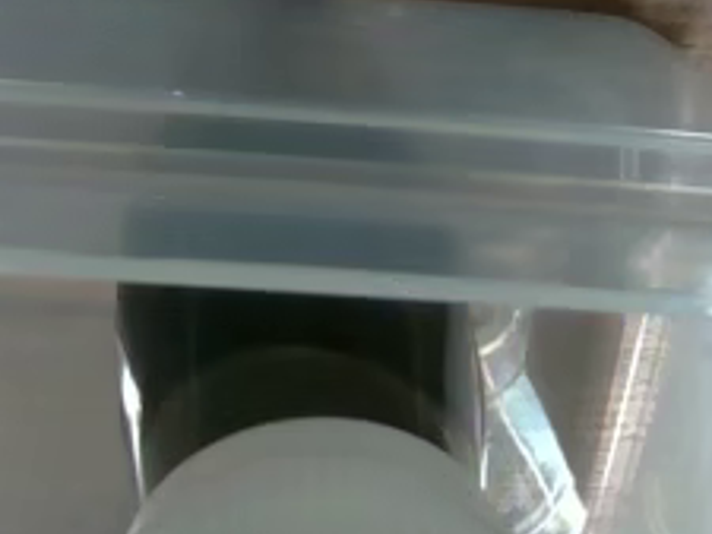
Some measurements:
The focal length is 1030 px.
Would you say point (621,526) lies more than 500mm from where the camera is? Write 1 for yes and 0 for no.
0
Between point (511,421) and point (545,64), what's closest to the camera?
Between point (511,421) and point (545,64), the one that comes first in depth is point (545,64).
camera to point (216,20) distance pls
Answer in mm.
The z-distance from the camera to point (216,20) is 146mm.
which is nearer, point (577,48) or point (52,500)
Of point (577,48) and point (52,500), the shallower in depth is point (577,48).
I want to know how far point (460,61) is from the camera. Answer in mm.
The photo places point (460,61) at a depth of 144mm.
How far is point (577,48) from point (52,500) (mm)?
The actual distance between point (577,48) and point (52,500) is close to 126mm.
